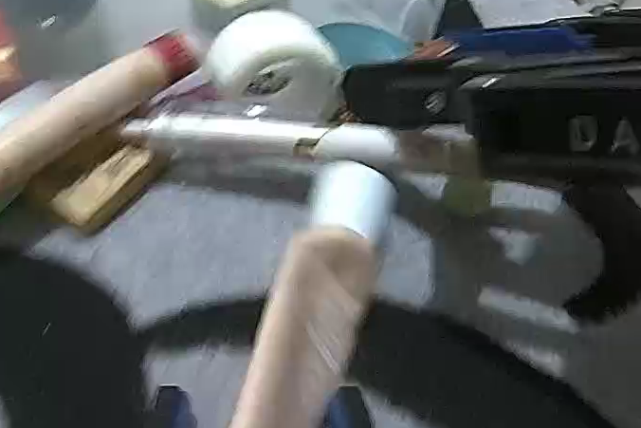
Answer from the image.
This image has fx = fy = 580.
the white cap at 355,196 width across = 2.0 cm
